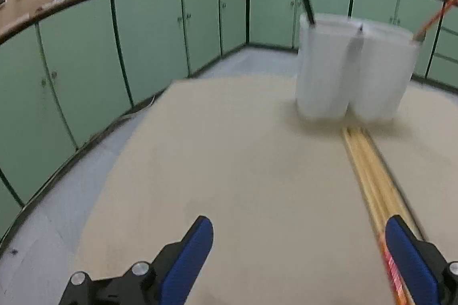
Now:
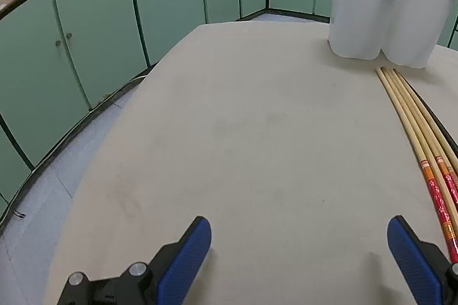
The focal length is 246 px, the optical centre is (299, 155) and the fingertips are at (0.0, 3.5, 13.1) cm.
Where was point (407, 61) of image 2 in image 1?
[376, 114]
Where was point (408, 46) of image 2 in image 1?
[375, 100]
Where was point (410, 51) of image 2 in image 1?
[377, 105]
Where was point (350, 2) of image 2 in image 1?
[314, 66]
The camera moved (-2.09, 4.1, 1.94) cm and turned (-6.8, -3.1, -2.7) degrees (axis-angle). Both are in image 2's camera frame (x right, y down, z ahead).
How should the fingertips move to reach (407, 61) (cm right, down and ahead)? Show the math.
In image 1: (376, 114)
Lens distortion: too large to triangulate
Estimated depth ≈ 28.6 cm
Right of the camera ≈ 14.3 cm
Down from the camera ≈ -12.4 cm
From the fingertips = (right, down, depth) - fingertips = (14.3, -12.4, 28.6) - (0.0, 3.5, 13.1) = (14.3, -15.9, 15.5) cm
Between the fingers? no
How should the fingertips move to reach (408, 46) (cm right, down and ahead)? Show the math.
In image 1: (375, 100)
Lens distortion: too large to triangulate
Estimated depth ≈ 27.1 cm
Right of the camera ≈ 14.0 cm
Down from the camera ≈ -14.0 cm
From the fingertips = (right, down, depth) - fingertips = (14.0, -14.0, 27.1) - (0.0, 3.5, 13.1) = (14.0, -17.5, 14.0) cm
Between the fingers? no
